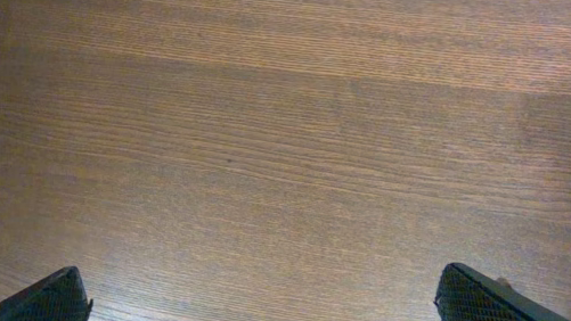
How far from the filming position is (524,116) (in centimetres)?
32.5

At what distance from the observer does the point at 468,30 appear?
1.099 ft

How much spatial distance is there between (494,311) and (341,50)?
11.89 inches

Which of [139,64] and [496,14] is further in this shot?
[139,64]

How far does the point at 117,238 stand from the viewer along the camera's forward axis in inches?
14.39

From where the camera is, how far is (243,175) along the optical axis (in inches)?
13.89

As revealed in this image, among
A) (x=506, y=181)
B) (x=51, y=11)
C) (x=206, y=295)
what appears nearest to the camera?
(x=506, y=181)

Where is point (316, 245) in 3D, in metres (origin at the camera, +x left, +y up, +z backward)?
(-0.028, -0.078, -0.343)

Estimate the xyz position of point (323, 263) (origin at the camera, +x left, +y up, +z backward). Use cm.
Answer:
(-3.4, -9.4, -34.1)

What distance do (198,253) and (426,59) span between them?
279 mm

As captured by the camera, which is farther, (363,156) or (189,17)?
(189,17)

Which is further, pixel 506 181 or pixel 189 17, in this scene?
pixel 189 17

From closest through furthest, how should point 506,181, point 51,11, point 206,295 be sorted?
point 506,181 < point 206,295 < point 51,11

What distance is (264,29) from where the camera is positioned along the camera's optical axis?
0.356 metres

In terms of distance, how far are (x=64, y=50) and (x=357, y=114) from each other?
12.37 inches

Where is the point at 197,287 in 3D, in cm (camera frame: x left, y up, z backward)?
(8.5, -12.3, -35.4)

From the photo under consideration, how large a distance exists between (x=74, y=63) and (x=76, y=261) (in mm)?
208

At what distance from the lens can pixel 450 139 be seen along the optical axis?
1.093 feet

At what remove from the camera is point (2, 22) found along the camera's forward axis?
0.391m

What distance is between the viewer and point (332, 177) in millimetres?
343

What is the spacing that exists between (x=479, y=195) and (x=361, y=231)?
4.14 inches

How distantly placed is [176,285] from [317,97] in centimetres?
22.7

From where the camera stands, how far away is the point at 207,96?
1.181 feet
